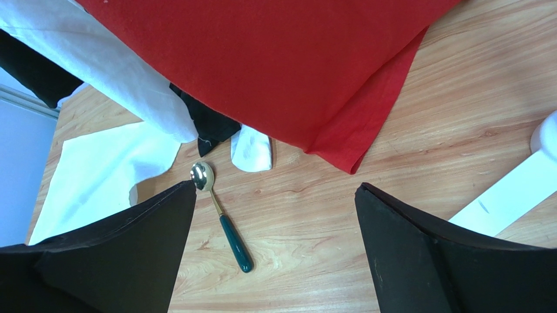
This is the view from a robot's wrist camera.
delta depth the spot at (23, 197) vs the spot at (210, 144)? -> roughly 0.326 meters
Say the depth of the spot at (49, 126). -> roughly 0.845 meters
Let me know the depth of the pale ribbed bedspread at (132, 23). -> I can't tell, because I don't see any pale ribbed bedspread.
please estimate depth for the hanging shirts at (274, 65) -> roughly 0.217 meters
